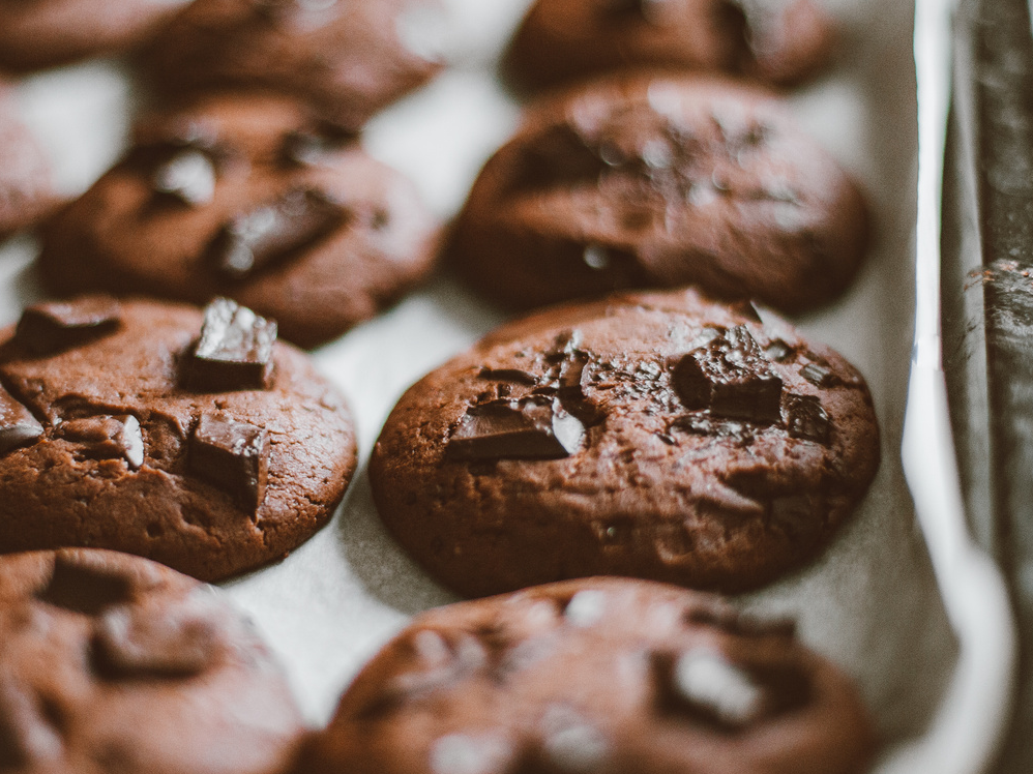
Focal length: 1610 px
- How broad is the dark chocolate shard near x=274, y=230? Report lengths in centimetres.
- About 1 cm across.
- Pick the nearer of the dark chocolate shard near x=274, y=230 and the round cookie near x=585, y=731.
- The round cookie is in front.
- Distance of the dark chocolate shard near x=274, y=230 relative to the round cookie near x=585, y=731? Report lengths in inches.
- They're about 5 in apart.
